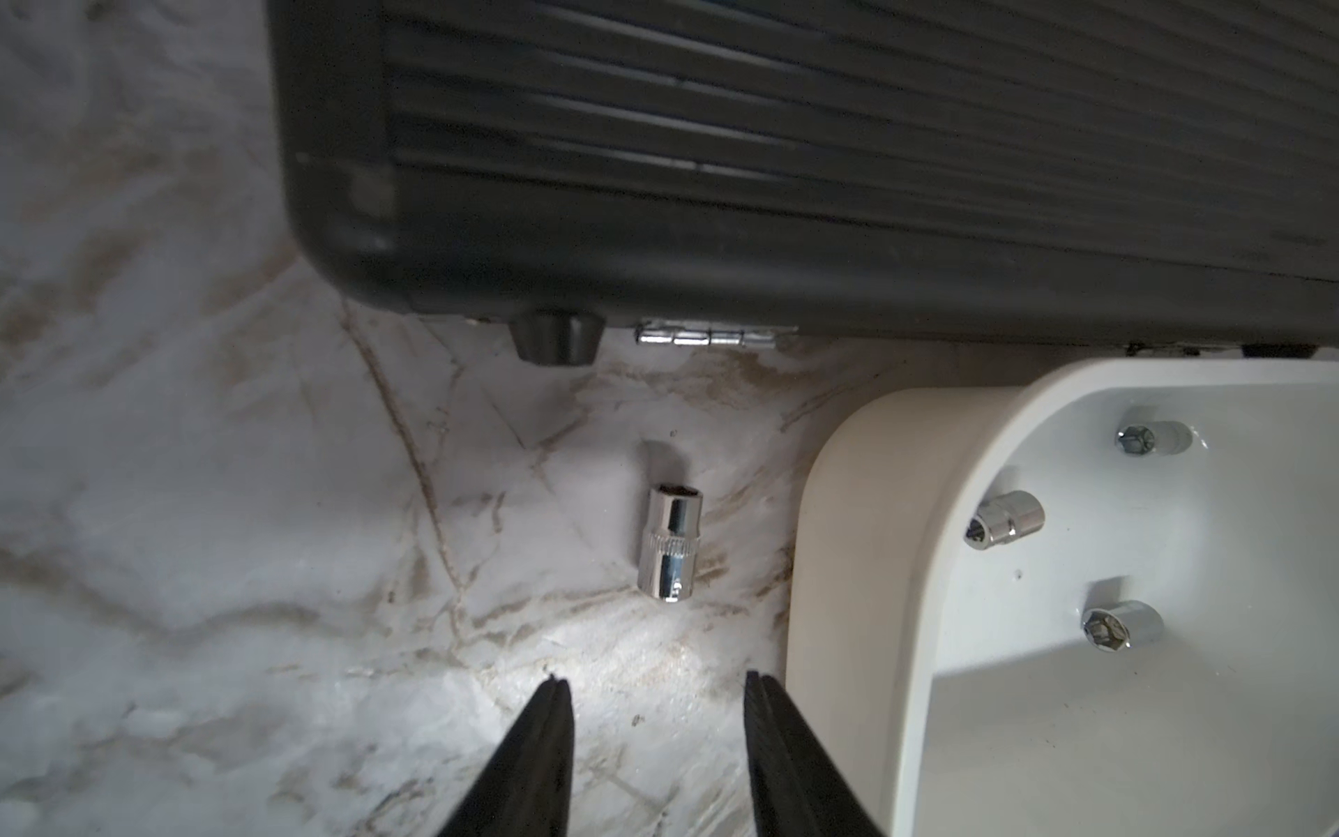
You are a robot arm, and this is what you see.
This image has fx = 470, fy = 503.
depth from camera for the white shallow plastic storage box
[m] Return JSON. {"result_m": 0.118}
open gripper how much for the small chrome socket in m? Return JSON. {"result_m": 0.016}
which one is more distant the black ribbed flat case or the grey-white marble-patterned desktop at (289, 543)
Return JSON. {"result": "grey-white marble-patterned desktop"}
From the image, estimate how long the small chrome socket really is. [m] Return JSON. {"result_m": 0.031}
